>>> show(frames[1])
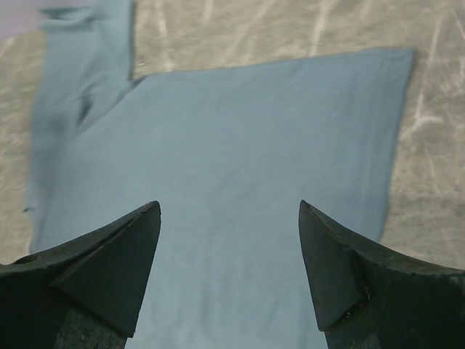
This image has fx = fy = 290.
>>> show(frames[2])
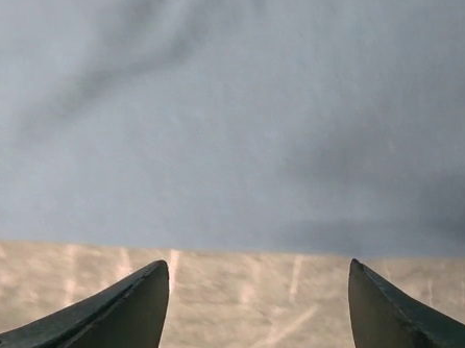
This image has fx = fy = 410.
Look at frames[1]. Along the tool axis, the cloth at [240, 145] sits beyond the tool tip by 17 cm.
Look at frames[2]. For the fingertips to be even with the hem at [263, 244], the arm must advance 5 cm.
